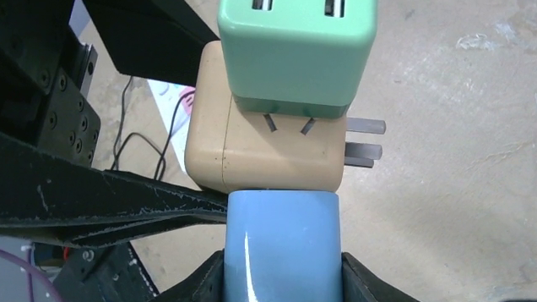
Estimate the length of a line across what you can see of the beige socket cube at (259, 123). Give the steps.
True size: about 5.6 cm
Opposite edges: (191, 112), (345, 138)
Size in pixels = sqrt((345 - 191)^2 + (138 - 112)^2) = 156 px
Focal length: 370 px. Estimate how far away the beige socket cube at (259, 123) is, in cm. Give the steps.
Distance = focal length * true size / size in pixels = 370 * 5.6 / 156 = 13.3 cm
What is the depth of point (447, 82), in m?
0.29
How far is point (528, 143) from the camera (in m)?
0.26
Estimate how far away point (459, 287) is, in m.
0.26
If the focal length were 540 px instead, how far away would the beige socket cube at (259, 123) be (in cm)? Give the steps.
Distance = focal length * true size / size in pixels = 540 * 5.6 / 156 = 19.4 cm
